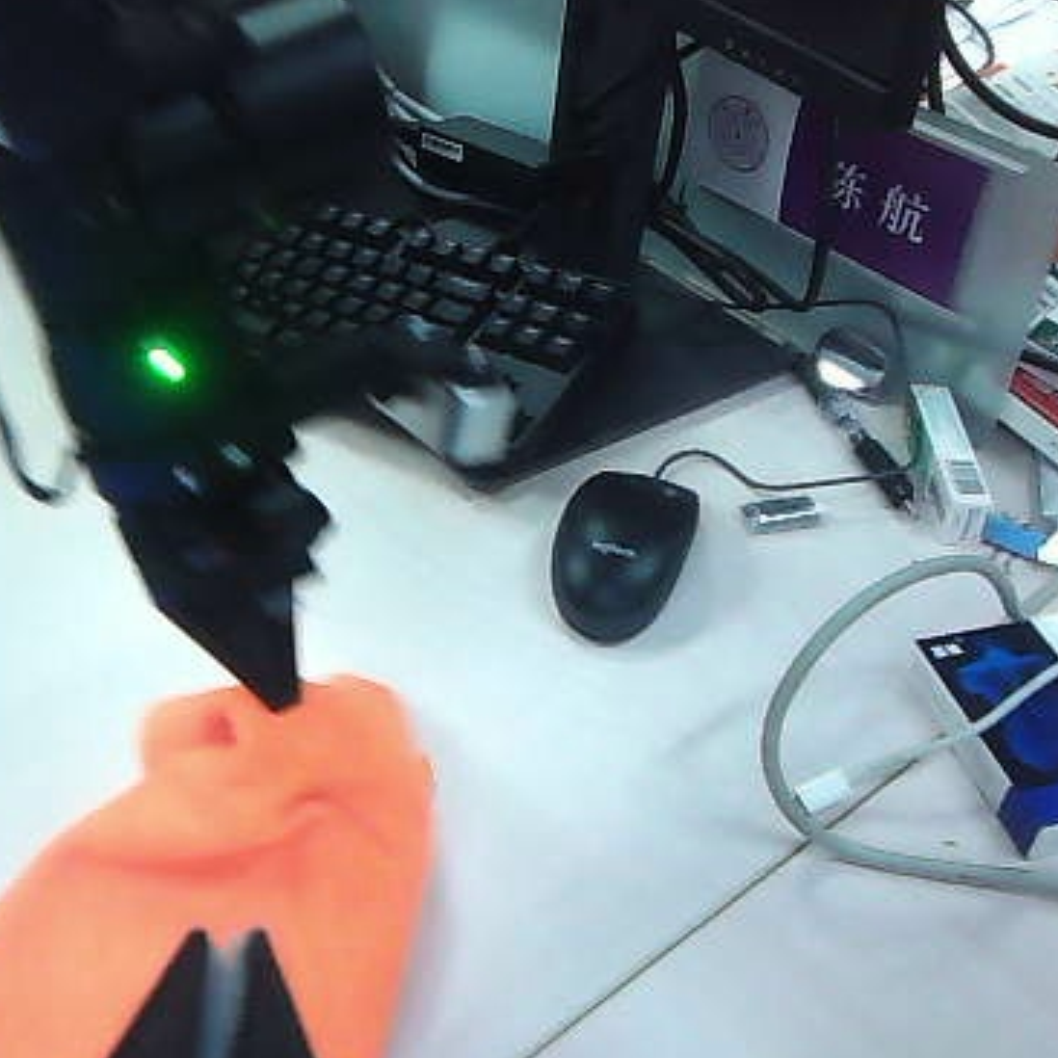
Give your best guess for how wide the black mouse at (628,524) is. roughly 5.9cm
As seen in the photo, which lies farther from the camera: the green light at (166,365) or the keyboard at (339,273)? the keyboard
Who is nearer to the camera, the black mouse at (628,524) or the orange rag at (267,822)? the orange rag
